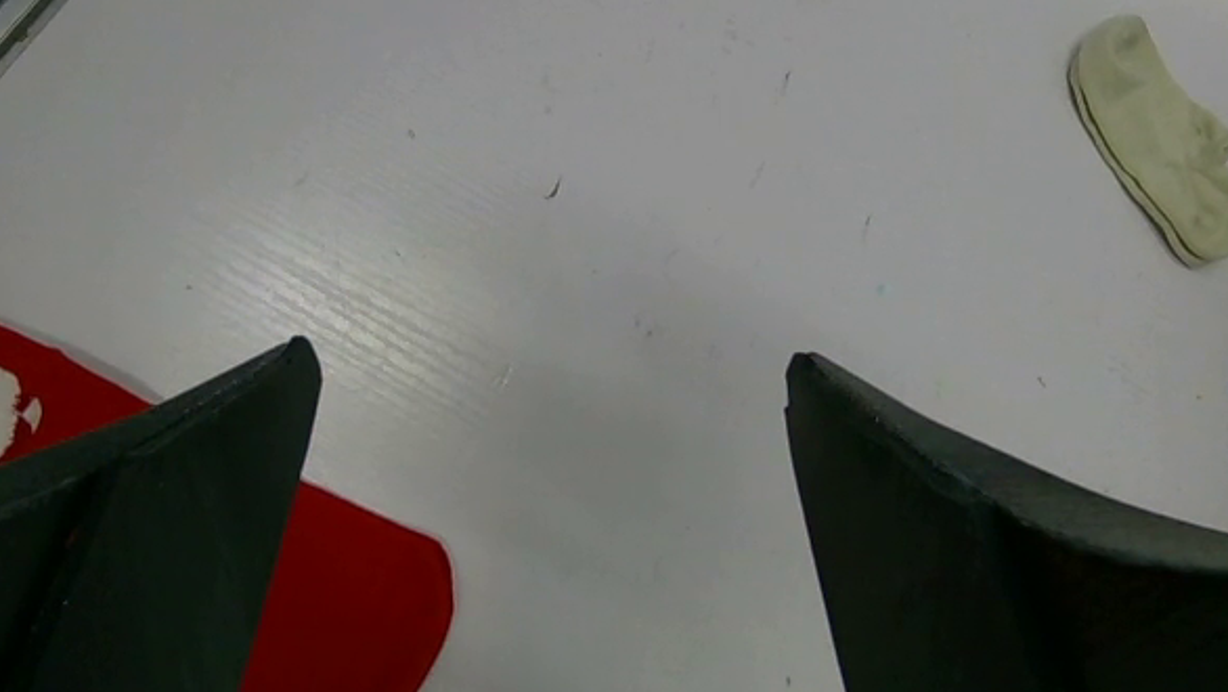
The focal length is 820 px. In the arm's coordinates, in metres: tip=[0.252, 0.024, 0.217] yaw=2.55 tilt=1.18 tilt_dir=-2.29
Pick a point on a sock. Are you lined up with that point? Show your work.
Sock: pixel (359, 609)
Where the gripper would land if it went straight down: (424, 444)
Offset right in the picture ≈ -0.021 m
Offset up in the picture ≈ -0.064 m
Picture right, in the arm's axes = (cos(yaw), sin(yaw)) = (cos(2.55), sin(2.55)) = (-0.830, 0.558)
Picture up, in the arm's axes = (-sin(yaw), cos(yaw)) = (-0.558, -0.830)
Move = offset right × picture right + offset up × picture up = -0.021 × (-0.830, 0.558) + (-0.064) × (-0.558, -0.830) = (0.053, 0.041) m
New position = tip + move = (0.252, 0.024) + (0.053, 0.041) = (0.305, 0.065) m
Distance to move = √(0.053² + 0.041²) = 0.067 m
Lined up (within 0.02 m)? 0.067 ≥ 0.02, so no
